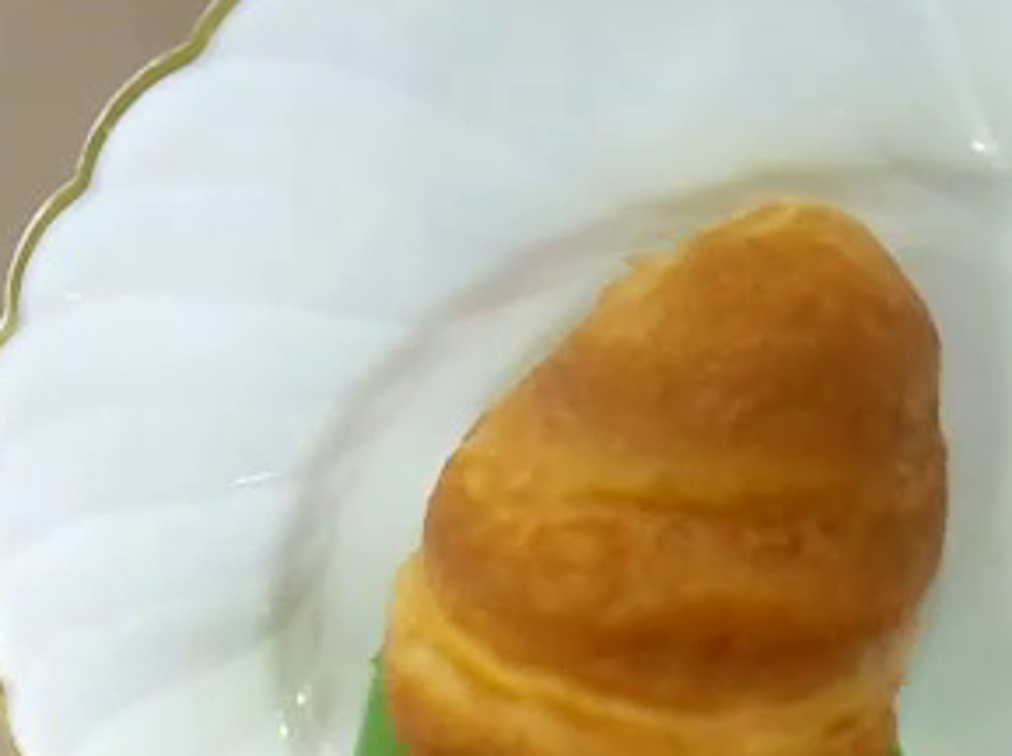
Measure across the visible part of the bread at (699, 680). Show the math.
True size ≈ 4.6 cm
Endpoints: (389, 612), (895, 724)
Size in the image = √((895 − 389)² + (724 − 612)²) = 518 px
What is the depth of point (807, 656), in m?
0.100
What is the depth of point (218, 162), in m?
0.119
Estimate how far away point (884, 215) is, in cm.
11.7
